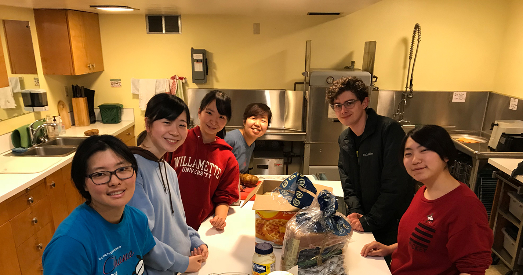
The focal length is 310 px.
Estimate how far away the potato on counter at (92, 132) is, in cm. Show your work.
Endpoints: (84, 133), (99, 131)
Physical span ≈ 15.9 cm
Span in pixels = √((99 - 84)² + (133 - 131)²) = 15 px
Distance from the camera = focal length × physical span / span in pixels = 310 × 15.9 / 15 = 328.6 cm
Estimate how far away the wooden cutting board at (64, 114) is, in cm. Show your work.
Endpoints: (59, 100), (68, 128)
Physical span ≈ 32.7 cm
Span in pixels = √((68 - 59)² + (128 - 100)²) = 29 px
Distance from the camera = focal length × physical span / span in pixels = 310 × 32.7 / 29 = 349.6 cm
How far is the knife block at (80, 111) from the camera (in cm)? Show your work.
Endpoints: (78, 97), (83, 126)
Physical span ≈ 33.5 cm
Span in pixels = √((83 - 78)² + (126 - 97)²) = 29 px
Distance from the camera = focal length × physical span / span in pixels = 310 × 33.5 / 29 = 358.1 cm
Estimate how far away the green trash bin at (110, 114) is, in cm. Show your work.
Endpoints: (98, 106), (122, 106)
Physical span ≈ 29.5 cm
Span in pixels = 122 - 98 = 24 px
Distance from the camera = focal length × physical span / span in pixels = 310 × 29.5 / 24 = 381.0 cm
